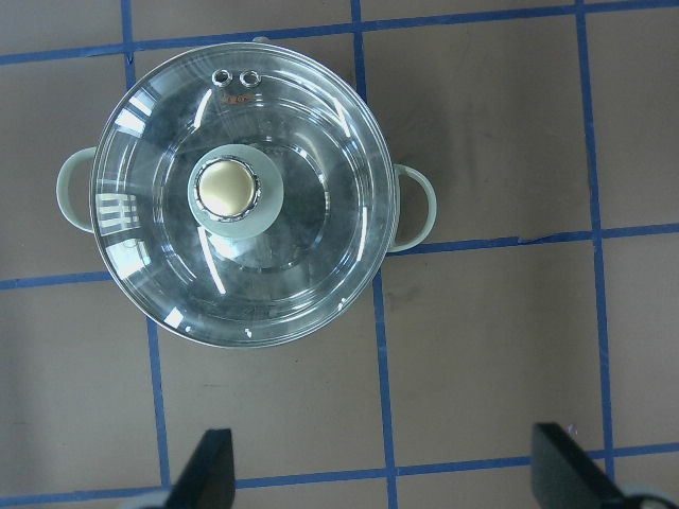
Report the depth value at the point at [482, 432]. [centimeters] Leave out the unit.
52.8

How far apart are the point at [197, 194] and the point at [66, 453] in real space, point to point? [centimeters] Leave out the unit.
38.6

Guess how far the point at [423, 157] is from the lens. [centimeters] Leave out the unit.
51.7

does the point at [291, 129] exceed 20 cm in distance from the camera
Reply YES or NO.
YES.

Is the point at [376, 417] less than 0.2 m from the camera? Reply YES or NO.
NO.

